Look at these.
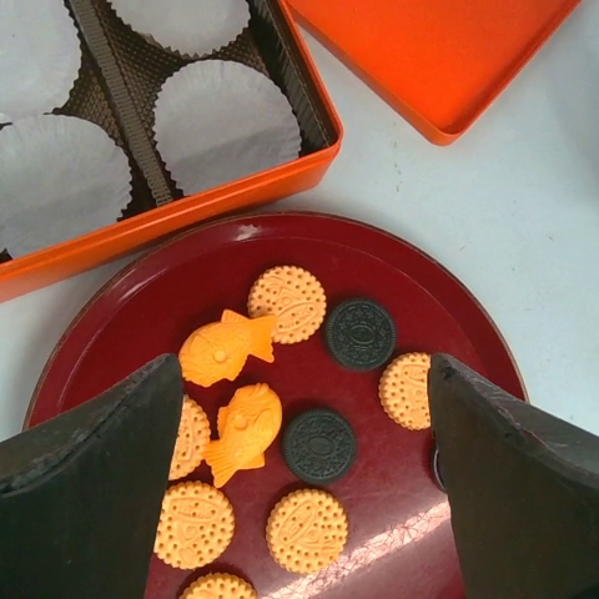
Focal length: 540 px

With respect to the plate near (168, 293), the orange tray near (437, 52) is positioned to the right in the frame.
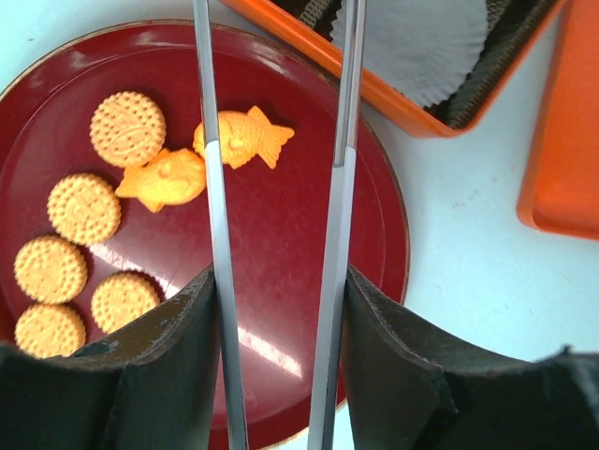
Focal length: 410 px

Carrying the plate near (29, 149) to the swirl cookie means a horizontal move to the right in the frame.
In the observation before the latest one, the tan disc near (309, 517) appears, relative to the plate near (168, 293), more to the right.
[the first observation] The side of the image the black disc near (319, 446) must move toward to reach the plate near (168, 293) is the left.
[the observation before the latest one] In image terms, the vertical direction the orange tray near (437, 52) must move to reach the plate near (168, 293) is down.
